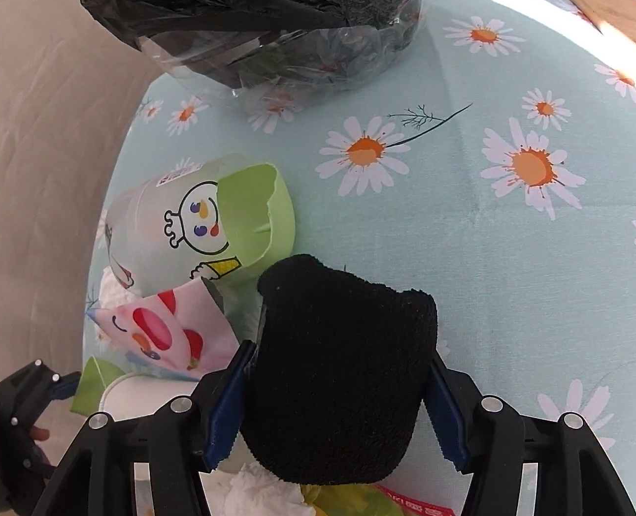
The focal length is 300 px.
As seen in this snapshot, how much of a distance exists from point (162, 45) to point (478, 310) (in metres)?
0.235

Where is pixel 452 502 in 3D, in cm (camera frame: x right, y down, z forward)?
(6.9, 12.8, 10.8)

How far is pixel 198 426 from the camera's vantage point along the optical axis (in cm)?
6.7

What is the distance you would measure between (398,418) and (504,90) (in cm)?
20.6

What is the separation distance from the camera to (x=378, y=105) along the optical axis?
0.188 m

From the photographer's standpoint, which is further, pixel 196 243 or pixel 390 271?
pixel 390 271

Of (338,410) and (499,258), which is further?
(499,258)

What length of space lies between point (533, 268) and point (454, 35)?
19.8 cm

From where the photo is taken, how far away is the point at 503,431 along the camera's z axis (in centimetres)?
5.6

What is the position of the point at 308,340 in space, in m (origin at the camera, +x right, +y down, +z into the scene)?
(-0.003, 0.026, 0.093)

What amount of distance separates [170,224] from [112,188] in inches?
11.31

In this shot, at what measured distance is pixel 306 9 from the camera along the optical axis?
0.349 feet

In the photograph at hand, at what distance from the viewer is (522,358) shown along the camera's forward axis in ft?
0.385

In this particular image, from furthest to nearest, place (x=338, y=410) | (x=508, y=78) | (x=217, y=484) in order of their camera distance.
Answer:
(x=508, y=78), (x=217, y=484), (x=338, y=410)

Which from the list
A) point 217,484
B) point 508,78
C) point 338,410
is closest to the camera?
point 338,410

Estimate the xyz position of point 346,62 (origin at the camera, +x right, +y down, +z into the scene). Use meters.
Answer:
(0.016, -0.122, 0.159)

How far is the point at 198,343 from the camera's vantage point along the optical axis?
14.5 centimetres

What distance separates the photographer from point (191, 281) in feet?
0.431

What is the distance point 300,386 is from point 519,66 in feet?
0.808

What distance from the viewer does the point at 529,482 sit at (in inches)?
3.69

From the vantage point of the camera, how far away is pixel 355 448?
0.085 meters

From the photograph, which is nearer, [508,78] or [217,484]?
[217,484]

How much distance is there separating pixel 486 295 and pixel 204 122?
0.281 m
